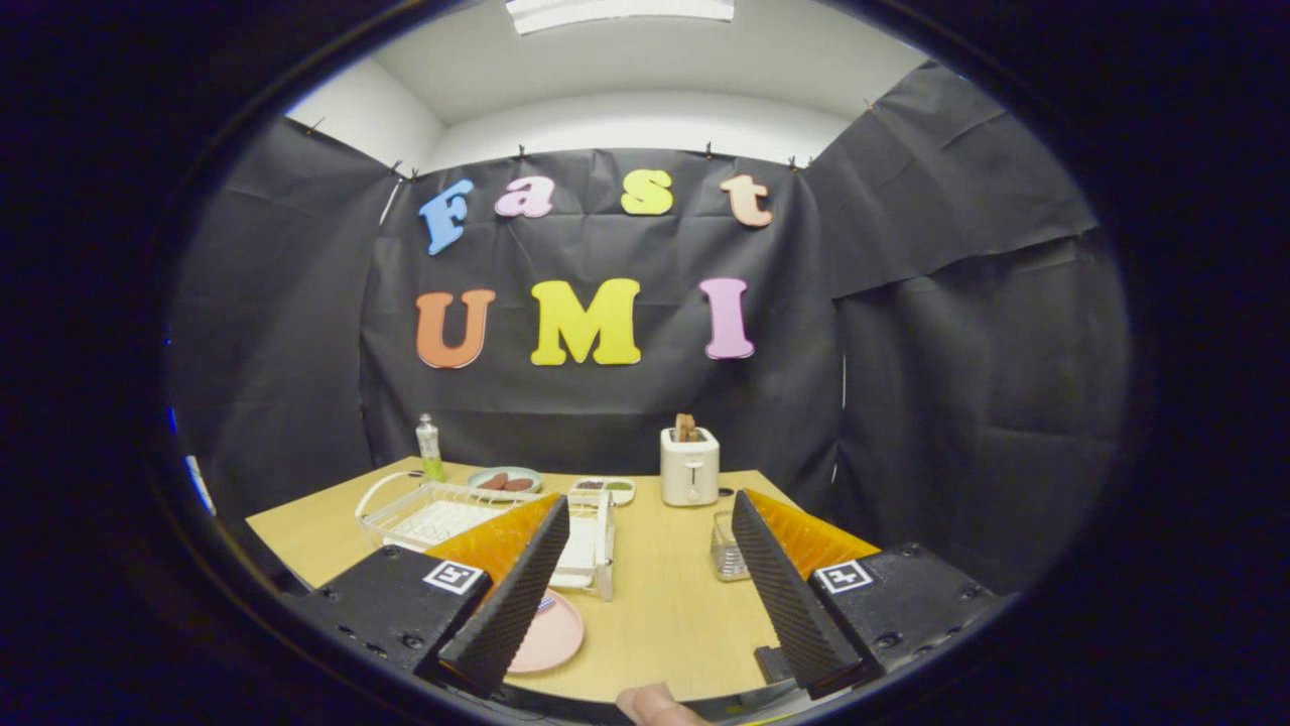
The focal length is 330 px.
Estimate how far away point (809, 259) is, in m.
1.028
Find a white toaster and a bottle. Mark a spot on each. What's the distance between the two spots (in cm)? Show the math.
White toaster: pixel (690, 466), depth ~ 64.8 cm
Bottle: pixel (430, 447), depth ~ 66.4 cm
Gap across the image ~ 64.8 cm
Depth gap = 66.4 - 64.8 = 1.6 cm
Straight-line distance = sqrt(gap across the image**2 + depth gap**2) = sqrt(64.8**2 + 1.6**2) = 64.8 cm
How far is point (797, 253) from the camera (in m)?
1.035
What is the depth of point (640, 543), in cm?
48.8
